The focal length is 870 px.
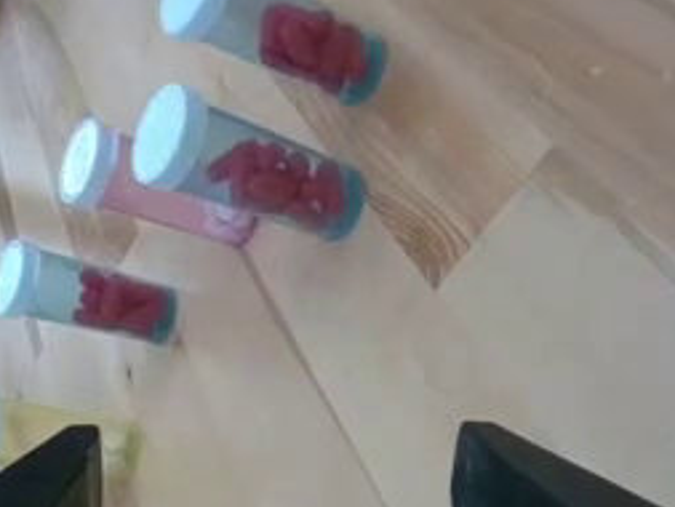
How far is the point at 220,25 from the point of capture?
0.217 metres

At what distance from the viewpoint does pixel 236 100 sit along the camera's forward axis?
312 millimetres

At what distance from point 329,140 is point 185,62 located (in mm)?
116

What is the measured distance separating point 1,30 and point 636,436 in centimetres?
56.0

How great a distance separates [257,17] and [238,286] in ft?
0.302

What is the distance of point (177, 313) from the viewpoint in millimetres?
306

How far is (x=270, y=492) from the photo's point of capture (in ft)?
0.785

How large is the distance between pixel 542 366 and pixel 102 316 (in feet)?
0.526

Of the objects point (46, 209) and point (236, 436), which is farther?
point (46, 209)

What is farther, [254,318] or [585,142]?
[254,318]

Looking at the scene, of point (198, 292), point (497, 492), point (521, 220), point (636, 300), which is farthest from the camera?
point (198, 292)

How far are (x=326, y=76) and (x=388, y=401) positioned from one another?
0.296 feet

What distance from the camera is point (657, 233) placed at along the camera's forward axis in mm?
174

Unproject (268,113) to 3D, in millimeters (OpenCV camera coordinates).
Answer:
(-24, -46, 292)

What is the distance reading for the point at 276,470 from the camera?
24.1 cm

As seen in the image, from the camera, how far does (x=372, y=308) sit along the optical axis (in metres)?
0.228

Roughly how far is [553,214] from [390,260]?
4.8cm

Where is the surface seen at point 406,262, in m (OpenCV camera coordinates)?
(0.016, 0.003, 0.223)

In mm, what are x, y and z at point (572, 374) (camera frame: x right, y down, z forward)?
(45, 24, 179)

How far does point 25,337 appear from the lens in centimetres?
41.9

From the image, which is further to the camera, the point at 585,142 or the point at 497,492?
the point at 585,142

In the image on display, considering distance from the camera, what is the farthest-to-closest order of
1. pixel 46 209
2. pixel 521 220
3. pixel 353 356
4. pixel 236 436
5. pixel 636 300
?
pixel 46 209 > pixel 236 436 > pixel 353 356 > pixel 521 220 > pixel 636 300

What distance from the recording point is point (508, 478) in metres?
0.091
